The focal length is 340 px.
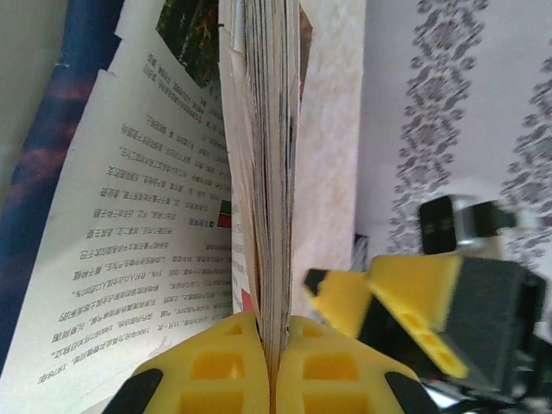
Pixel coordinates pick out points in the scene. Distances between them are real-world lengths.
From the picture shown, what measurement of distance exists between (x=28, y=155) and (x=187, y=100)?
69 mm

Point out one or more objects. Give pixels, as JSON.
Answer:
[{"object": "teal book", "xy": [258, 172]}]

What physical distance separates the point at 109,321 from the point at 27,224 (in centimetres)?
6.1

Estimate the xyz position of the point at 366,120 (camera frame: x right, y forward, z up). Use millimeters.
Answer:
(136, 475, 126)

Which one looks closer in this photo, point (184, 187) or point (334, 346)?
point (334, 346)

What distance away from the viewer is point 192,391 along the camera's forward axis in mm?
59

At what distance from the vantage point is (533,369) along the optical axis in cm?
19.7

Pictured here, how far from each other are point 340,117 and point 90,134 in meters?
0.271

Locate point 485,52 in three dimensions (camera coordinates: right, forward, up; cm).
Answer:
(23.8, 37.2, 17.5)

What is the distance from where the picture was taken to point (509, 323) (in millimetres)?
147

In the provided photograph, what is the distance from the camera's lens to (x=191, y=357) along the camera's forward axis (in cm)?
6.9

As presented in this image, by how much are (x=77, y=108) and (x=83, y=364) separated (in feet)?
0.338

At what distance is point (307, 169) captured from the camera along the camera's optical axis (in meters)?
0.300

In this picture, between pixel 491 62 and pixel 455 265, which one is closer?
pixel 455 265

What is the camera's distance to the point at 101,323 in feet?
0.473

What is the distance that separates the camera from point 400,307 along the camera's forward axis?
153mm

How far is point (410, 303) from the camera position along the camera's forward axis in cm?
15.0

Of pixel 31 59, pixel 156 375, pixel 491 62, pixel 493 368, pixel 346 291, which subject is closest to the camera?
pixel 156 375
